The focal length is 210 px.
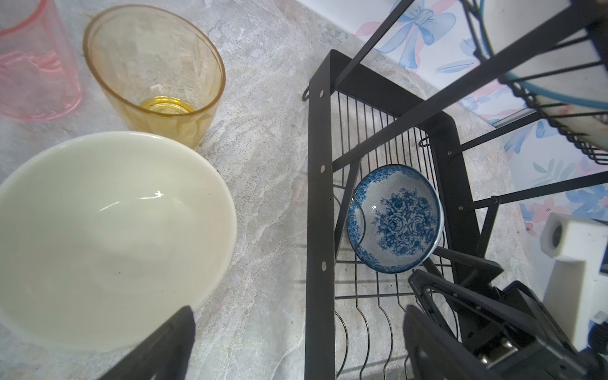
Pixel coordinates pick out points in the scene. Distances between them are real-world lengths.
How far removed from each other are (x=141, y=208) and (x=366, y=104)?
1.096 ft

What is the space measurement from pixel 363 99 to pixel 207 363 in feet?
1.22

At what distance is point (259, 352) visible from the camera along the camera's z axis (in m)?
0.21

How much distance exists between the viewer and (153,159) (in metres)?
0.14

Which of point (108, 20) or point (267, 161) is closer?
point (108, 20)

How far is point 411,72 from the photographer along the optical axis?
0.51 m

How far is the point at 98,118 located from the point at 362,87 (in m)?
0.32

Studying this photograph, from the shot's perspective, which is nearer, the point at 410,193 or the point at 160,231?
the point at 160,231

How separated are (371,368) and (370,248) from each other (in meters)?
0.14

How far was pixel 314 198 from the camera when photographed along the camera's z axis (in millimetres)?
242

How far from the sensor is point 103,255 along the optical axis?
0.480 feet

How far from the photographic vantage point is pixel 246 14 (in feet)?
1.03

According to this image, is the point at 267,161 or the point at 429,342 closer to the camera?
the point at 429,342

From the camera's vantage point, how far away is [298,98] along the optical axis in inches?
12.57

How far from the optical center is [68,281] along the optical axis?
0.405 ft

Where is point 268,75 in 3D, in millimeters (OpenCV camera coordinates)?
(-44, -159, 303)

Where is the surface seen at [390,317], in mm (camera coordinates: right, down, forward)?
(127, 159, 297)

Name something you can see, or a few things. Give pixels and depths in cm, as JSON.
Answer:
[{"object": "white bowl", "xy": [108, 236], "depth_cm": 15.3}]
